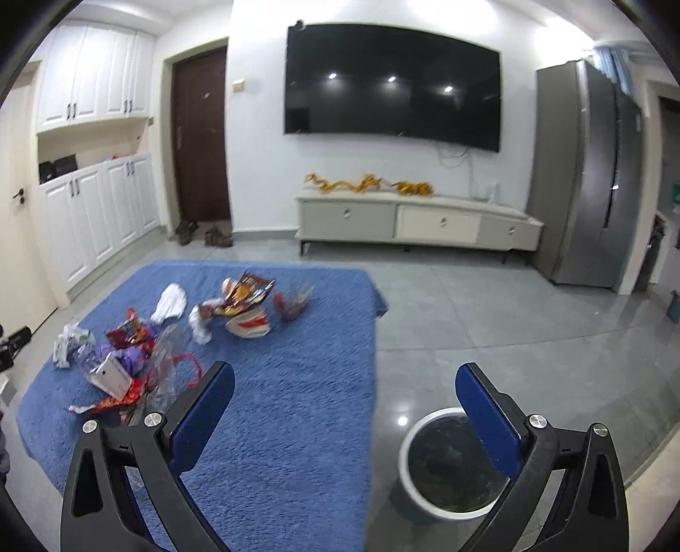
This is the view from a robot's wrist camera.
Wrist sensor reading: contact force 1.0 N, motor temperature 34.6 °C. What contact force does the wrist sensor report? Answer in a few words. 1.0 N
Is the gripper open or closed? It is open.
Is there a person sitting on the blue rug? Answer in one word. No
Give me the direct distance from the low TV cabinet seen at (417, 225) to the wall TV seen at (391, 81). 103 cm.
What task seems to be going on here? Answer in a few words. Clearing up litter.
